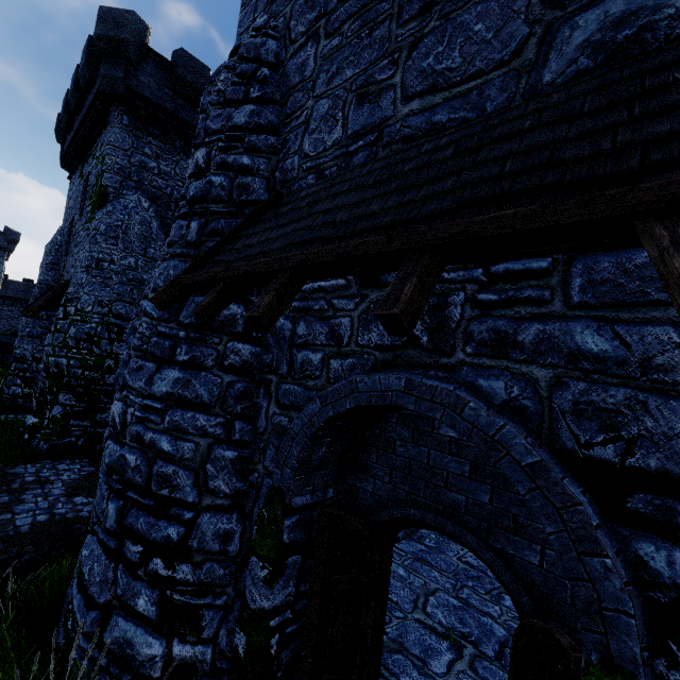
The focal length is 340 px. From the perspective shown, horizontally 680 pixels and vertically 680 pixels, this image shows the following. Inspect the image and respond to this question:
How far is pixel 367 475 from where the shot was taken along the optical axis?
446 cm

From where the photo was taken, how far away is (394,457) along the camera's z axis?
166 inches

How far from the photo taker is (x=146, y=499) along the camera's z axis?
444cm

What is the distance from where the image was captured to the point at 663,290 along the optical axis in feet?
6.57

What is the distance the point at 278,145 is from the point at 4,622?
819 cm

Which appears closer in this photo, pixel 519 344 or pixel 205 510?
pixel 519 344

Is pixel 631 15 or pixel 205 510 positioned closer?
pixel 631 15

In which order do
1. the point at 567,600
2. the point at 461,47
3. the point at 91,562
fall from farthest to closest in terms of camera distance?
1. the point at 91,562
2. the point at 461,47
3. the point at 567,600

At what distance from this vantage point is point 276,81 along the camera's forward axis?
5262 millimetres

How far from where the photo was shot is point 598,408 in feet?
7.01

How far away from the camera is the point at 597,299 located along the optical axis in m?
2.21

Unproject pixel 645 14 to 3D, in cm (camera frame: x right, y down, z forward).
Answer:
(200, -213, 223)

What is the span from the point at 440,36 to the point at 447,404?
11.6ft

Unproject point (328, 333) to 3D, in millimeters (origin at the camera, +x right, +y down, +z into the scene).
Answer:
(-126, -78, 3850)

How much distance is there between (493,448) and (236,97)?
240 inches

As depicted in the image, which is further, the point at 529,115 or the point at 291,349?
the point at 291,349

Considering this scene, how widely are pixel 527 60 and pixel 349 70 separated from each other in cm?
229

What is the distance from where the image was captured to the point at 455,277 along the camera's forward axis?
2.90m

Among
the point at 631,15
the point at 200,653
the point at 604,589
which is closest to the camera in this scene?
the point at 604,589

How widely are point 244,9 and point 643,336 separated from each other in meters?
8.51

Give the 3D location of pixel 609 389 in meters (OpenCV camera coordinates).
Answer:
(1.67, 0.31, 2.11)

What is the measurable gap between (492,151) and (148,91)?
57.6 feet

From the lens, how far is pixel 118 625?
418 centimetres
